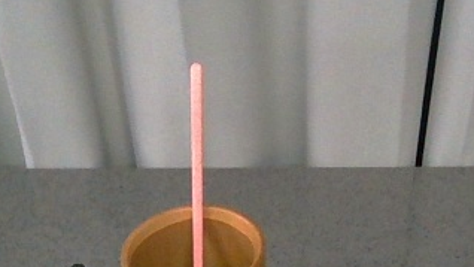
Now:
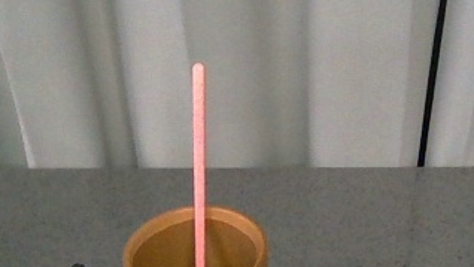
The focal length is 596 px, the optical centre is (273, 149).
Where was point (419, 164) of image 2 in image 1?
[417, 164]
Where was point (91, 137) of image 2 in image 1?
[90, 138]
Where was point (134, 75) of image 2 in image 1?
[133, 75]
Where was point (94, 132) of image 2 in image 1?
[93, 132]
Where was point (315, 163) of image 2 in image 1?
[313, 163]
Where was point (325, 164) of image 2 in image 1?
[323, 164]
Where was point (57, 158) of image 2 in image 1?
[55, 158]
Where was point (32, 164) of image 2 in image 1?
[30, 164]
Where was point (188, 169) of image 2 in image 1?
[186, 169]
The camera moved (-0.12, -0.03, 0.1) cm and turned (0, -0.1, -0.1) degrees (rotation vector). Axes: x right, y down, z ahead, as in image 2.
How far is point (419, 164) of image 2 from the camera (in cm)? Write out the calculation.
Match in image 1: (417, 164)
Lens distortion: small
Without the rotation = (417, 164) rotated by (0, 0.1, 0.1) degrees = (418, 164)
Disparity in x = 418 - 419 = -1 px, too small to triangulate
Depth ≈ 67.7 cm
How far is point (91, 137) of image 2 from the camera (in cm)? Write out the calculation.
Match in image 1: (90, 138)
Lens distortion: small
Without the rotation = (90, 138) rotated by (0, 0.1, 0.1) degrees = (91, 138)
Disparity in y = 138 - 137 = 1 px, too small to triangulate
Depth ≈ 65.2 cm
